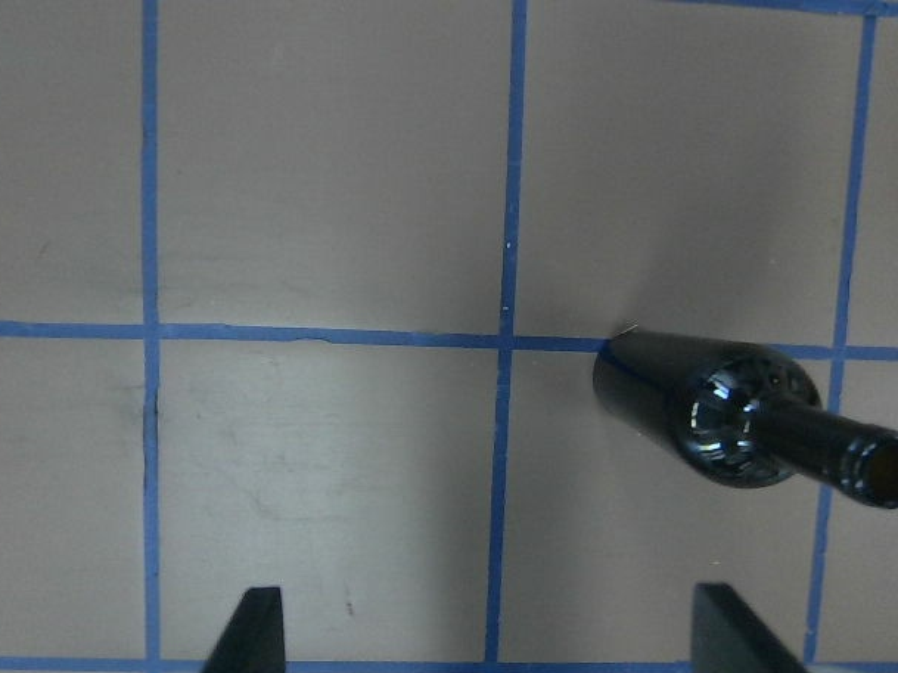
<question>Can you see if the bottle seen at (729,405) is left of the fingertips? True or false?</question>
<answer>false</answer>
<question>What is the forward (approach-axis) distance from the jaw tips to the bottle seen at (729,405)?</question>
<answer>16.1cm</answer>
